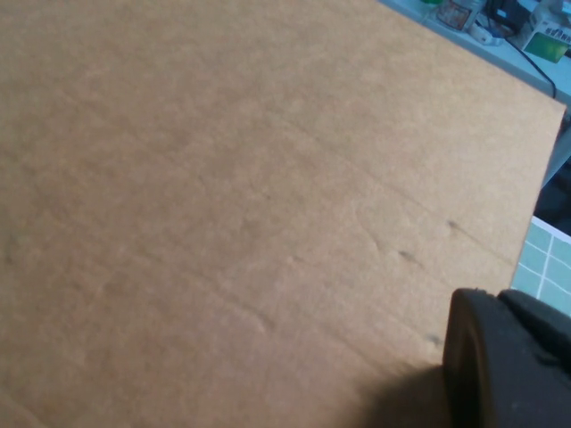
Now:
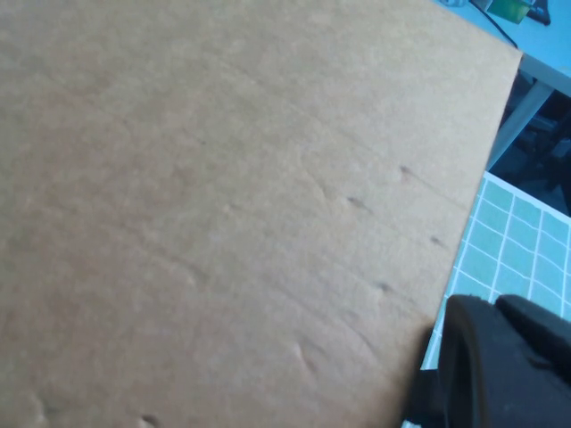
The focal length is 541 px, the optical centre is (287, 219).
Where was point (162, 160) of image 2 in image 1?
[233, 214]
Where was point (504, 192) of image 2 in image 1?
[544, 232]
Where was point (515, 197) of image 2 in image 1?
[553, 237]
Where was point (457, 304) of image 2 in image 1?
on the gripper
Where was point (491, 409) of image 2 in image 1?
on the gripper
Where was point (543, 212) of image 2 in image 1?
out of view
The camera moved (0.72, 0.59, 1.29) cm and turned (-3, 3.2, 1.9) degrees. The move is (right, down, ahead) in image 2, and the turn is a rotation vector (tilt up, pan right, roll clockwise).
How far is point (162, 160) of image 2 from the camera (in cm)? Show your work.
In image 1: (233, 214)
Lens distortion: small
Corrected for the turn = (233, 214) rotated by (3, -3.2, -1.9) degrees = (202, 188)
Disparity in x = 202 − 162 = 40 px
Pixels from centre = 202 − 287 = -85 px
Depth = (focal length × move right − pixels from centre × move ahead) ÷ disparity = (541 × 0.72 − (-85) × 1.29) ÷ 40 = (389.52 − (-109.65)) ÷ 40 = 499.17 ÷ 40 = 12.5 cm
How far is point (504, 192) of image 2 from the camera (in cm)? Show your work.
In image 1: (544, 232)
Lens distortion: small
Corrected for the turn = (544, 232) rotated by (3, -3.2, -1.9) degrees = (508, 196)
Disparity in x = 508 − 504 = 4 px, too small to triangulate
Estimated depth ≈ 97.8 cm
